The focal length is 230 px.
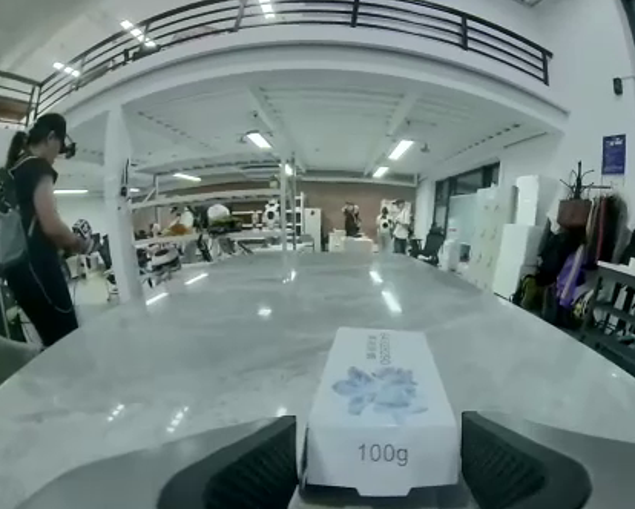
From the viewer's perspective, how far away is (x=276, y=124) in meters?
3.826

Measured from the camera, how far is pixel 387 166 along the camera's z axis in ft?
17.686

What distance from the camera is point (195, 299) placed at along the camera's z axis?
1.251ft

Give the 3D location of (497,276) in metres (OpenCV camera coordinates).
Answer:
(2.431, 0.211, 2.561)

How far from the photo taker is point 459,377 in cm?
14.1

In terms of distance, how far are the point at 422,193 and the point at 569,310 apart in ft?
15.262

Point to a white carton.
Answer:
(381, 391)

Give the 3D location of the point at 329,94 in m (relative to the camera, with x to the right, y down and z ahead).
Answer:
(0.057, -2.162, 2.979)

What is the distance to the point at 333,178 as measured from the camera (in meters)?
6.115

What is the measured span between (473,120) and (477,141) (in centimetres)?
92.5

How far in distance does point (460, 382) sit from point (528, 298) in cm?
288.7

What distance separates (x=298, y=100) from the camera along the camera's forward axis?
125.30 inches

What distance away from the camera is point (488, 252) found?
9.469ft

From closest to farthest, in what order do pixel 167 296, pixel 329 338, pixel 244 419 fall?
pixel 244 419 → pixel 329 338 → pixel 167 296

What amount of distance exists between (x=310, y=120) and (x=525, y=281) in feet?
13.058

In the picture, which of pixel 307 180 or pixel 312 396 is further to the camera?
pixel 307 180

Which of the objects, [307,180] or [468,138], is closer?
[468,138]

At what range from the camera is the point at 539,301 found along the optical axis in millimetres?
1842
